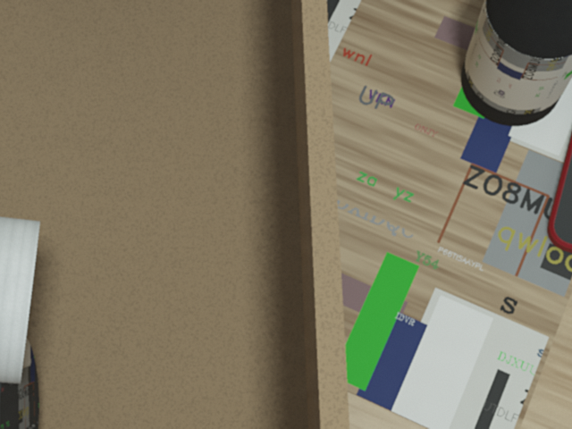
Where along the depth axis is pixel (7, 151), counting from the camera?
Answer:
0.519m
Tell me the distance from the viewpoint to pixel (5, 404).
Answer:
0.386m
I need the actual distance from pixel (7, 151) to pixel (300, 326), not the on-screen one.
Answer:
0.179m
How far does pixel (300, 326) lie from the point of view of this shot?
Answer:
0.487m
Tell me how far into the scene pixel (200, 414) sits, measured from the camera.
Answer:
0.472m
